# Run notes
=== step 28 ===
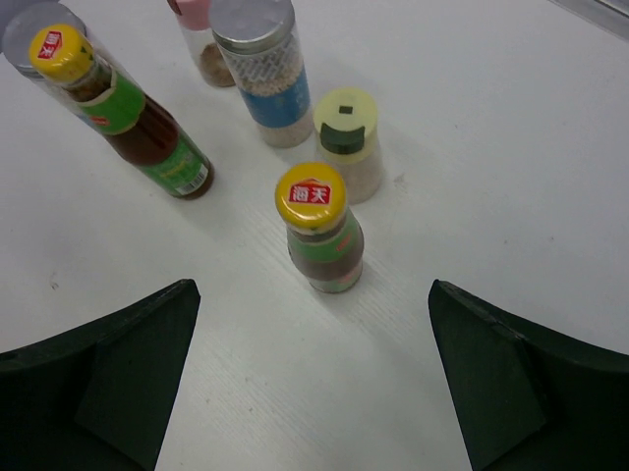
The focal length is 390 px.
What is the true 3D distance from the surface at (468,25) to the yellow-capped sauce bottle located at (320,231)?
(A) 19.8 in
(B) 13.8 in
(B) 13.8 in
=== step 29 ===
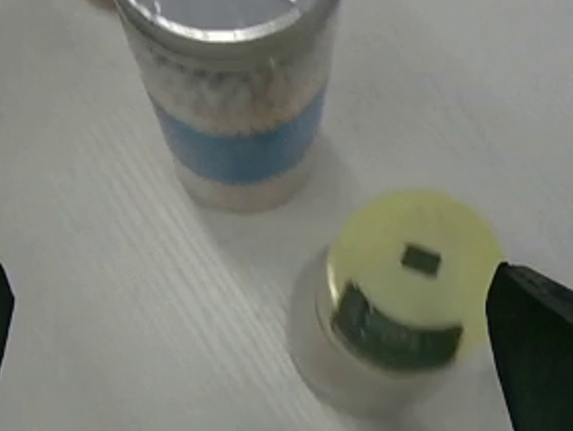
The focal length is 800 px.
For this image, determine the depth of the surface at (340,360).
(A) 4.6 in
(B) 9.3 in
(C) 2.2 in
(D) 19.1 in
(B) 9.3 in
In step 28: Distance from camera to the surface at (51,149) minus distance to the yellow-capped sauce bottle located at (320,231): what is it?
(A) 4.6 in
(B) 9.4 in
(B) 9.4 in
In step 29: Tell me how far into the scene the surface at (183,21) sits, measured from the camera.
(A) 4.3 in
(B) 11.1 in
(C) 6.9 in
(C) 6.9 in
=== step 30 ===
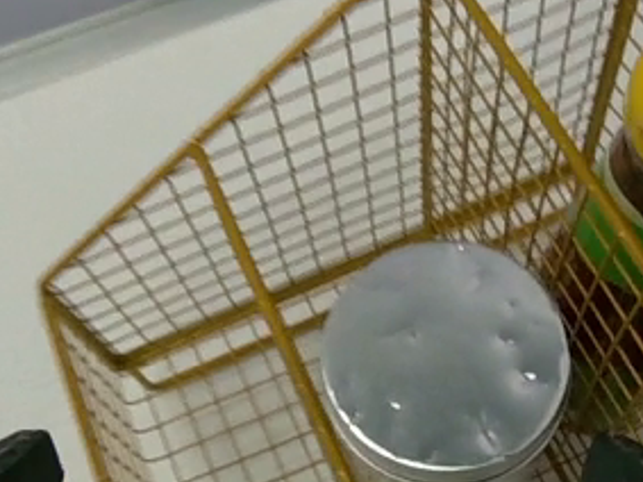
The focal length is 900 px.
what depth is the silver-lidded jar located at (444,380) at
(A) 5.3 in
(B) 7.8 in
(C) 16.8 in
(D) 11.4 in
(B) 7.8 in
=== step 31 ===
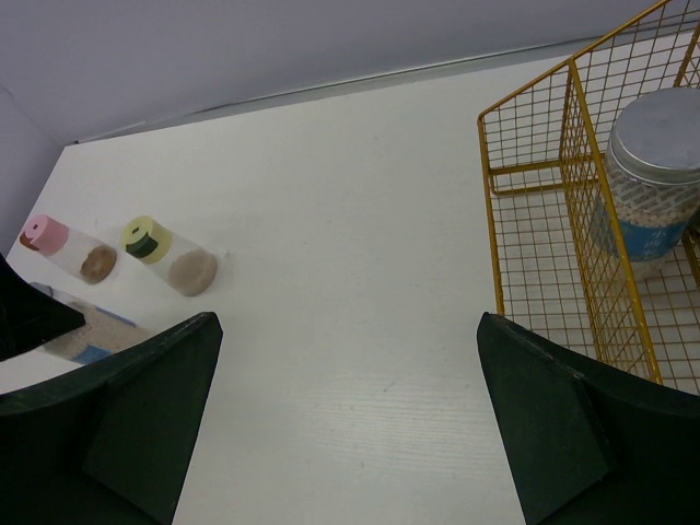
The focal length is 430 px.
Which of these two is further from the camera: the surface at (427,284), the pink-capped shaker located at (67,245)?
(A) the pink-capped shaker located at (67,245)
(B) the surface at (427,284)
(A) the pink-capped shaker located at (67,245)
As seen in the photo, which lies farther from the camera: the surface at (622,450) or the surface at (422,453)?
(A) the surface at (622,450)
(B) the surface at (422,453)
(B) the surface at (422,453)
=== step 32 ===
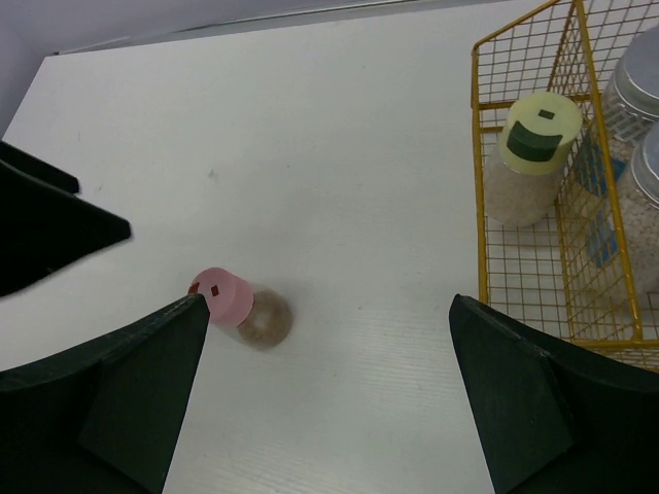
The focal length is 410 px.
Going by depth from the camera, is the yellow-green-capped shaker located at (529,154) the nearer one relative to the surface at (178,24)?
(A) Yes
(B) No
(A) Yes
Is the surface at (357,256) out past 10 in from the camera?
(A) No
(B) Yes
(B) Yes
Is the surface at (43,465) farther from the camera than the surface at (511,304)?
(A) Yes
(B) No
(B) No
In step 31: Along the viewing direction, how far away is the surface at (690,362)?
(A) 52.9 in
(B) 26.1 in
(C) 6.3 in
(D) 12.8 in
(D) 12.8 in
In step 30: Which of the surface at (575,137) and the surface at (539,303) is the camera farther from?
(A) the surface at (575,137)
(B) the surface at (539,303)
(A) the surface at (575,137)
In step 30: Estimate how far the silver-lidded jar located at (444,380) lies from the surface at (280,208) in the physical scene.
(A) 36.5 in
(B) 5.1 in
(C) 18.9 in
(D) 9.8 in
(D) 9.8 in
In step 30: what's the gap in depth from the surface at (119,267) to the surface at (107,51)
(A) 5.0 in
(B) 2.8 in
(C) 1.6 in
(B) 2.8 in
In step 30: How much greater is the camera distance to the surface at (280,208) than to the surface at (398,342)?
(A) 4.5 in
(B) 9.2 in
(B) 9.2 in
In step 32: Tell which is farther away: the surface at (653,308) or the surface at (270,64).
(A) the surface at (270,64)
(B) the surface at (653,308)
(A) the surface at (270,64)
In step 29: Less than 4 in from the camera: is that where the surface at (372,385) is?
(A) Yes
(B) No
(B) No
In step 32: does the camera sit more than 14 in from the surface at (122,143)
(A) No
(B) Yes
(B) Yes
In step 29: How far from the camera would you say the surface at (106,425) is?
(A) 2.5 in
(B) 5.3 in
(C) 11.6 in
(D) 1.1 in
(C) 11.6 in
